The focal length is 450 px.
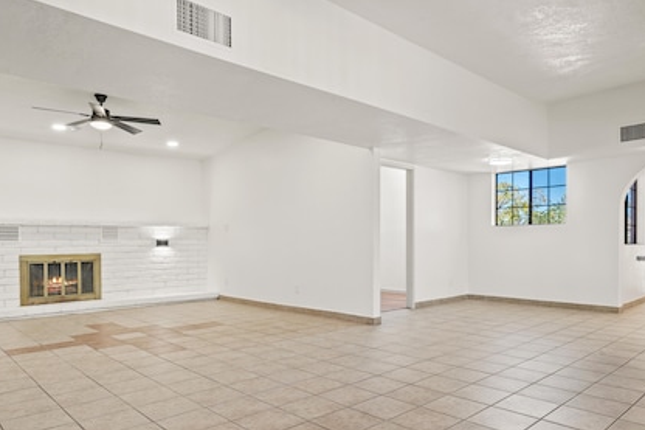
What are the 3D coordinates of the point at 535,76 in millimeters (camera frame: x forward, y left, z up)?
(5451, -2627, 1683)

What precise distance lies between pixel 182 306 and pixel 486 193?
610 cm

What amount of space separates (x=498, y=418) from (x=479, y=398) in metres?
0.37

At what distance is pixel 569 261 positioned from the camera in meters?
7.10

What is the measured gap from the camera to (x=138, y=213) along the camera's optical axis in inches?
363

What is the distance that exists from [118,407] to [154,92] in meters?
2.45

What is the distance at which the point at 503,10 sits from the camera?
3875 mm

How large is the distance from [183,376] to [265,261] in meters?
4.20

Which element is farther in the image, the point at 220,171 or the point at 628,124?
the point at 220,171

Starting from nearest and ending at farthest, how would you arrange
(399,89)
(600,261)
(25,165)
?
(399,89), (600,261), (25,165)

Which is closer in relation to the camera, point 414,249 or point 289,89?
point 289,89

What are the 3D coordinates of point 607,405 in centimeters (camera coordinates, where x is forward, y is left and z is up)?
(298, -202, -136)

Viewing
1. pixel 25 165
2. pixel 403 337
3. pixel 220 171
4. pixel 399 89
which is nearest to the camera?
pixel 399 89

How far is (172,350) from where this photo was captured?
5034 mm

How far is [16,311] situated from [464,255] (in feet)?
25.1

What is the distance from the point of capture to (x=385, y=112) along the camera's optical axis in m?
4.33

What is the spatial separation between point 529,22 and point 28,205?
8.06 meters

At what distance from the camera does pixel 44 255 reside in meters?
8.10

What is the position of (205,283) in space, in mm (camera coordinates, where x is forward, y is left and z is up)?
(9910, 2506, -1506)

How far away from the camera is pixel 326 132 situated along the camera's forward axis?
5.27m

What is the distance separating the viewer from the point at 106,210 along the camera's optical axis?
881 cm

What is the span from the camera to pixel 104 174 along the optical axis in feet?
29.0

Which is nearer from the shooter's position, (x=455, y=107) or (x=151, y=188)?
(x=455, y=107)
